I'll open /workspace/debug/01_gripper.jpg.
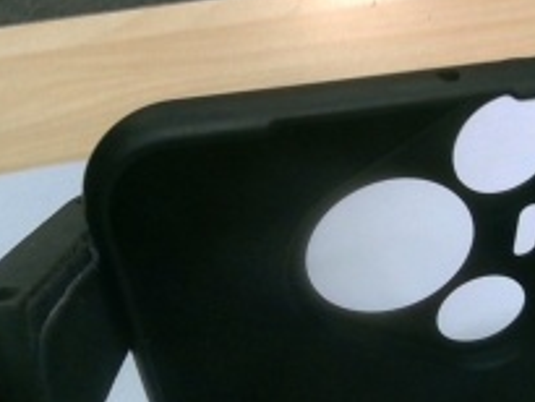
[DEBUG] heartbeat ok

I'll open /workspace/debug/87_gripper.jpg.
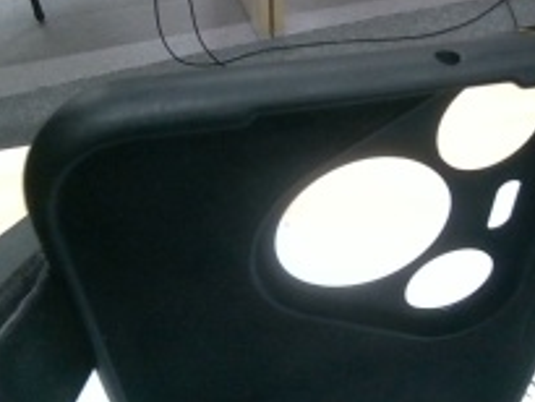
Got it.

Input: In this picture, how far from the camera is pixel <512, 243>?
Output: I'd estimate 0.080m.
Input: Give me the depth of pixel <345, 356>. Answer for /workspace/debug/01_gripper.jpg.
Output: Close to 0.092m.
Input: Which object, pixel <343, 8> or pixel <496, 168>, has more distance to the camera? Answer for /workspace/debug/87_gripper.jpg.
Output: Pixel <343, 8> is further.
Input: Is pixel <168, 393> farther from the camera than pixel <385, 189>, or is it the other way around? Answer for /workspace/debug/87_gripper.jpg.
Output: That's pixel <385, 189>.
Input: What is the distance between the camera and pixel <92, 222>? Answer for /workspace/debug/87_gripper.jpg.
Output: The depth is 0.064m.
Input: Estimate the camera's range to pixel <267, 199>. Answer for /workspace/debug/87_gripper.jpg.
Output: Pixel <267, 199> sits about 0.067m away.
